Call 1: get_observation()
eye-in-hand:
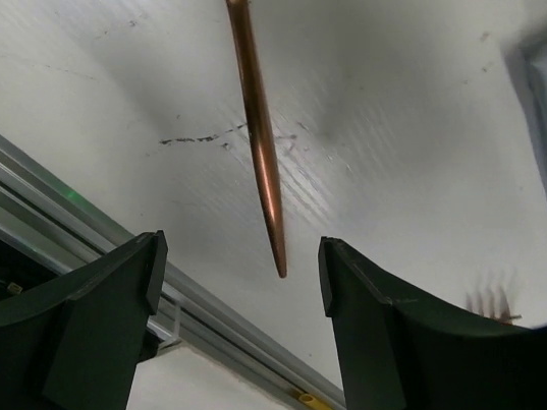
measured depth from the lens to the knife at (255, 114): 15 centimeters.
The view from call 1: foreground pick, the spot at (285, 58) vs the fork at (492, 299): The spot at (285, 58).
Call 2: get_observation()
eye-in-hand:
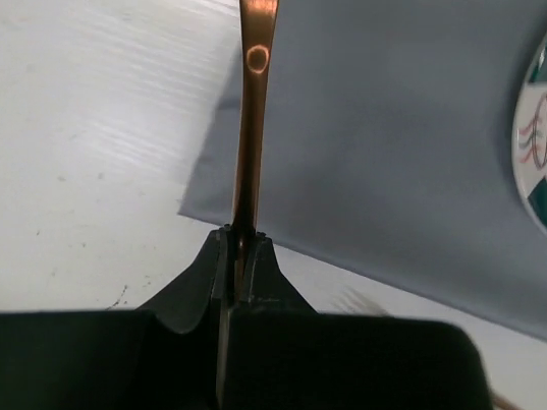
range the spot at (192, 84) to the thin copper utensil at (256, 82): 12 centimeters.
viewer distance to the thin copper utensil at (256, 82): 11 centimeters.
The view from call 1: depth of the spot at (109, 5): 13 centimeters.
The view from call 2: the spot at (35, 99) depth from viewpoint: 23 centimeters.
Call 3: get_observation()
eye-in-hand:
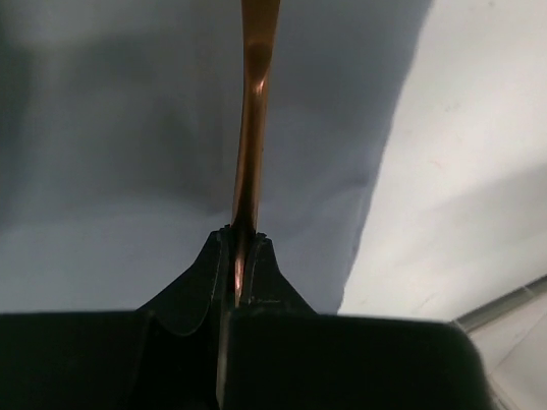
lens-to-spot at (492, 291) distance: 42 centimeters.
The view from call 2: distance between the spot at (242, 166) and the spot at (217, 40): 12 centimeters.
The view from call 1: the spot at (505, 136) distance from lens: 16 centimeters.
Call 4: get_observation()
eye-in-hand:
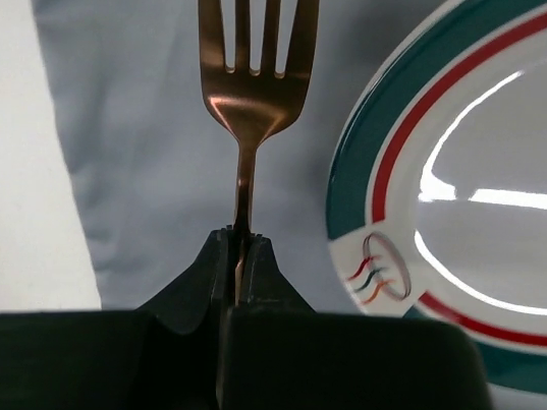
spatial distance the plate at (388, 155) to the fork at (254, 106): 7 centimeters.
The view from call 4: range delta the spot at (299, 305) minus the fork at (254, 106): -3 centimeters.
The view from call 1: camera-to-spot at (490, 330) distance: 6 centimeters.
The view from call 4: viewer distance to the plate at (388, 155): 16 centimeters.
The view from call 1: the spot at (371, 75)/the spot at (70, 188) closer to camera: The spot at (371, 75).
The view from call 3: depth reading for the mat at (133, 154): 12 centimeters.
